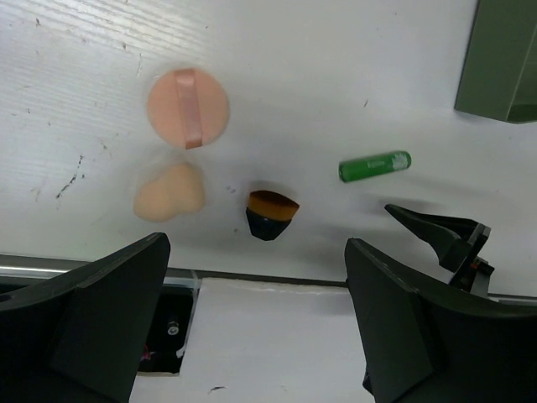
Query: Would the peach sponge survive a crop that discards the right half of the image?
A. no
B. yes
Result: B
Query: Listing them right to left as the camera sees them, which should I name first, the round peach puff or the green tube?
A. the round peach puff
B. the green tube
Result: B
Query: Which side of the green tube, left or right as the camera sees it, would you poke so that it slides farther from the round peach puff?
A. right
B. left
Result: B
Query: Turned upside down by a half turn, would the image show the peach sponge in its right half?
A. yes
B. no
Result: A
